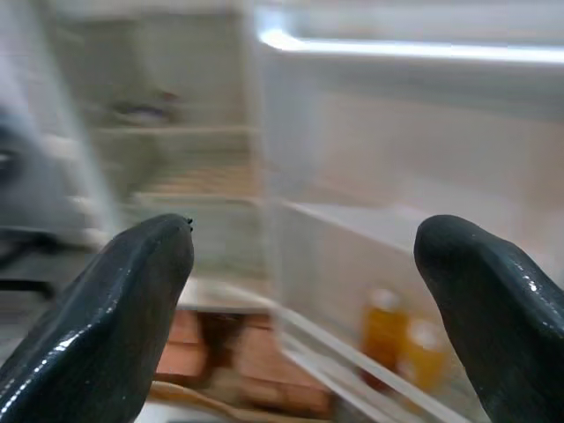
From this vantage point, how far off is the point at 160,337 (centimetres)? I'd say 8.1 cm.
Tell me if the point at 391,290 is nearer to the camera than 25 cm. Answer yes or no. no
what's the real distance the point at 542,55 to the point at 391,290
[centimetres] The distance is about 33.3 cm.
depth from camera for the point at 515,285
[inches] Looks like 2.5 in.
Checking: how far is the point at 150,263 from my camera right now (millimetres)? Roughly 71 mm from the viewpoint.
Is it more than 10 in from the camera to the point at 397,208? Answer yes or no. yes
